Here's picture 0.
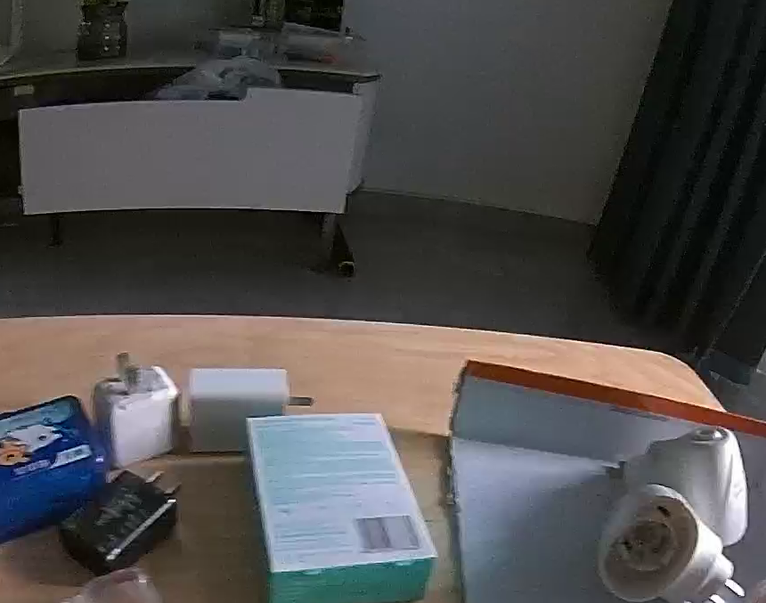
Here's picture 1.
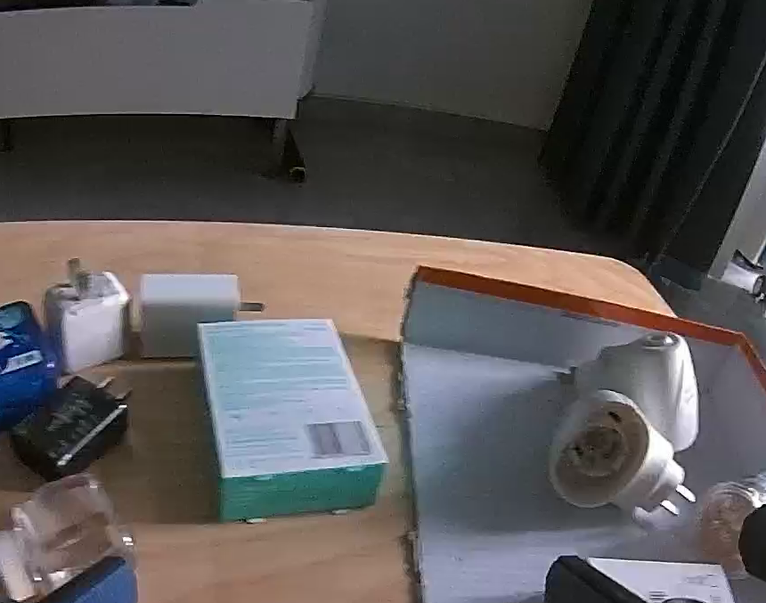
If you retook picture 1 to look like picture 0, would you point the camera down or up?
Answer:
Up
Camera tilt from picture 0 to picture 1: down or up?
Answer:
Down
